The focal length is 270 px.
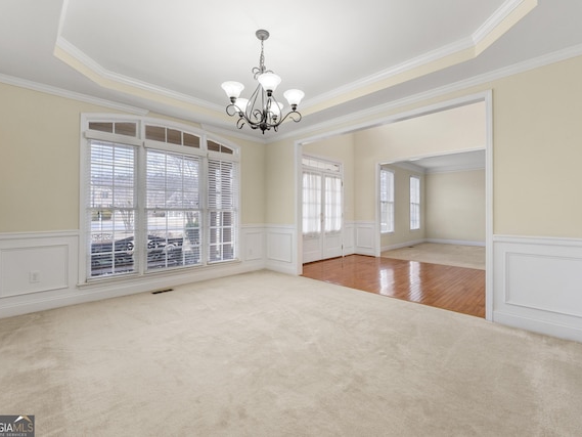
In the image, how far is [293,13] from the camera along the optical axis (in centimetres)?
245

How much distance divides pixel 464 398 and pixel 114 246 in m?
4.33

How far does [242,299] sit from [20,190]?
2.95m

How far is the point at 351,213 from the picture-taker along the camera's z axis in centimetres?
767

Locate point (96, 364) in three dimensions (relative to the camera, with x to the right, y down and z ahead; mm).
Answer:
(-1516, 1143, 2166)

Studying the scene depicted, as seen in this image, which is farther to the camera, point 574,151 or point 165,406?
point 574,151

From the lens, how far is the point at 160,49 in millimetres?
3012

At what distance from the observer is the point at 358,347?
240 centimetres

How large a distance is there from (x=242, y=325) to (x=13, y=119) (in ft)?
11.7

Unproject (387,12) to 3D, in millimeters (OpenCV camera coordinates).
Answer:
(859, -1833, 2416)

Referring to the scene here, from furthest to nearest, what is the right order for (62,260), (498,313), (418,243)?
(418,243) > (62,260) > (498,313)

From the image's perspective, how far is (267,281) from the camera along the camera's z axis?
4701mm

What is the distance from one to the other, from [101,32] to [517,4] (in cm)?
375

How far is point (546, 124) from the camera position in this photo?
105 inches

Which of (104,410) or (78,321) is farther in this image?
(78,321)

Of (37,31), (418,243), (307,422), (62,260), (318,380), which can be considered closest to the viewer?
(307,422)

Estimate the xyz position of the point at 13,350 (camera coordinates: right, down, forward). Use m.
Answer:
(-2.37, 1.13, 2.39)

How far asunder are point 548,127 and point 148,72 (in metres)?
4.53

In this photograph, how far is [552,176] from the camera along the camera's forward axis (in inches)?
104

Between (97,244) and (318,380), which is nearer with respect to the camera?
(318,380)

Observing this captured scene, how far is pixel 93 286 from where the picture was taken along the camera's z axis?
374 centimetres

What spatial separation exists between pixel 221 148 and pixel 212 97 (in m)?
1.08

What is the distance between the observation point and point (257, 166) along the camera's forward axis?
18.8 feet
